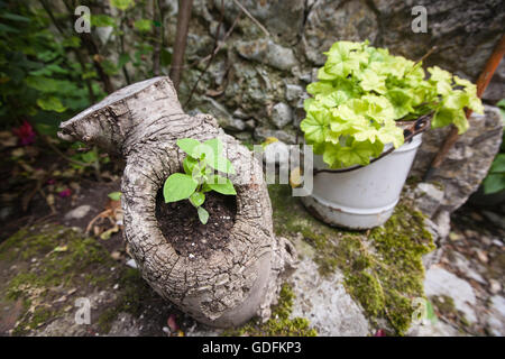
What's the camera's distance to the green seedling in stump? In metres, please.
0.413 m from the camera.

Range to the tree stump planter? In metres, please.
The camera is 0.424 m from the tree stump planter.

Which is farther from the spot the photo was taken from, the spot at pixel x=432, y=108 or the spot at pixel x=229, y=256?
The spot at pixel x=432, y=108, by depth.

how far apart the green seedling in stump near x=200, y=174 and the tree stump planter near x=144, y=176
In metres, please.
Roughly 0.088 m in a straight line.

camera to the spot at pixel x=199, y=128 distance pls
In metres, please.
Its depth is about 0.471 m.

